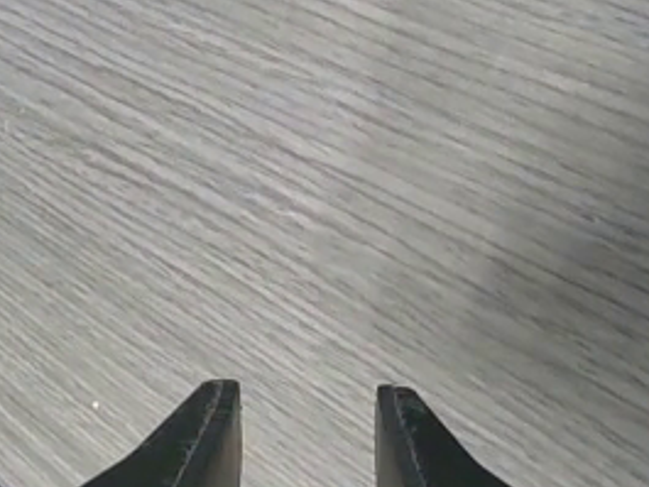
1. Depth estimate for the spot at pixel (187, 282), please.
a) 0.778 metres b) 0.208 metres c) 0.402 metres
b) 0.208 metres
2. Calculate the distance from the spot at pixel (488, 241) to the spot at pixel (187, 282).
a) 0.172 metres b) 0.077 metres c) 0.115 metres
b) 0.077 metres
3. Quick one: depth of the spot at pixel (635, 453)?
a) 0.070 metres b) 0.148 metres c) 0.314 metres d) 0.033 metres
b) 0.148 metres
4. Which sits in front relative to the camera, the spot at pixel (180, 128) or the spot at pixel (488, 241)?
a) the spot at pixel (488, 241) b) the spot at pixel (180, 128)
a) the spot at pixel (488, 241)
